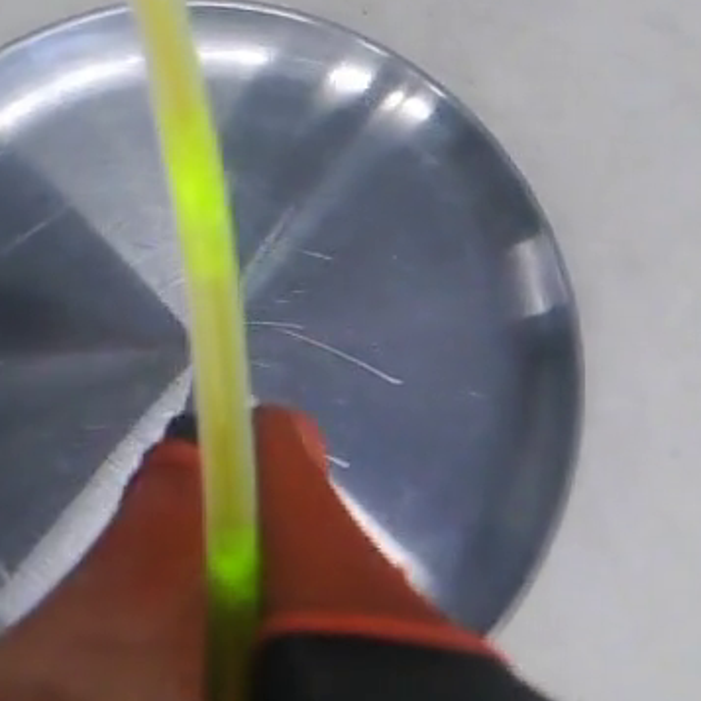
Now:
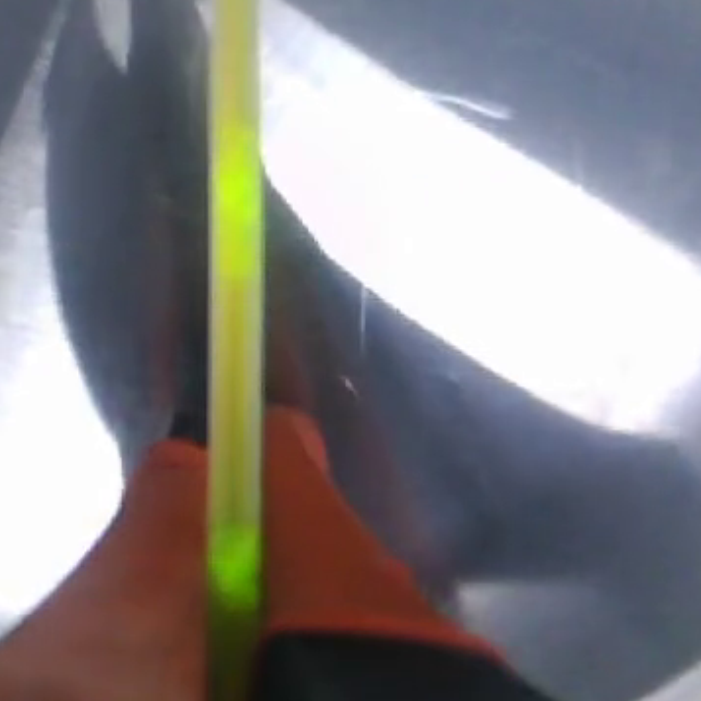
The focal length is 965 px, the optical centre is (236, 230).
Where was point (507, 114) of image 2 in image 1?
[346, 465]
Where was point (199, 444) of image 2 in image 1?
on the gripper
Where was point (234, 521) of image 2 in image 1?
moved
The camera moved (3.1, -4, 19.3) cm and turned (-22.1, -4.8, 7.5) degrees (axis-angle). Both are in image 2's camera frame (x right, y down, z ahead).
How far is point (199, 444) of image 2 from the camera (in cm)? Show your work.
Match in image 1: it moves with the camera, so can't triangulate
Depth by eye ≈ 10.5 cm
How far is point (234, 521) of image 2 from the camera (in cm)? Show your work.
Match in image 1: it moved, so can't triangulate
Depth by eye ≈ 9.3 cm
